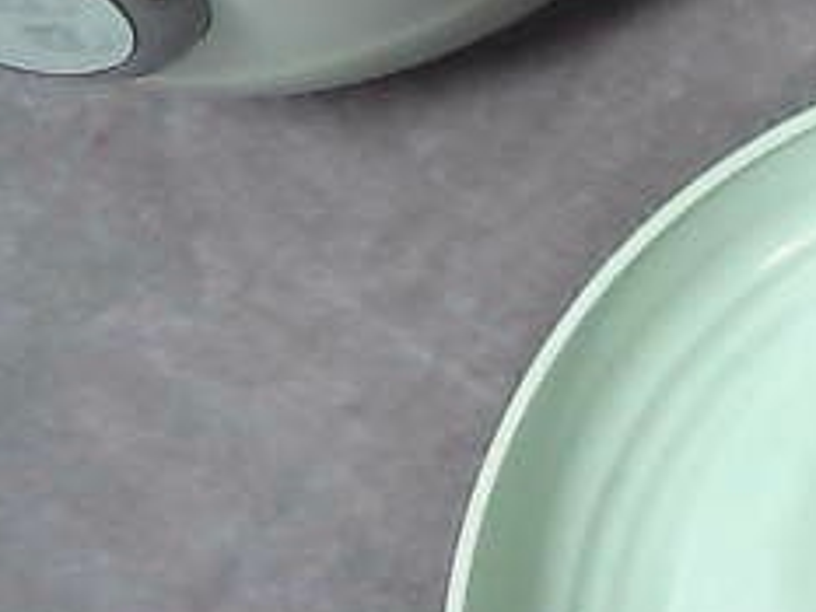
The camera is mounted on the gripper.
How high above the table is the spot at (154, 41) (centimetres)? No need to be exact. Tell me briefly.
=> Its height is 6 centimeters.
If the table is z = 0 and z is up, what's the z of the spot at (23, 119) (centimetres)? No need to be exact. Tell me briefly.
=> It's 0 centimeters up.
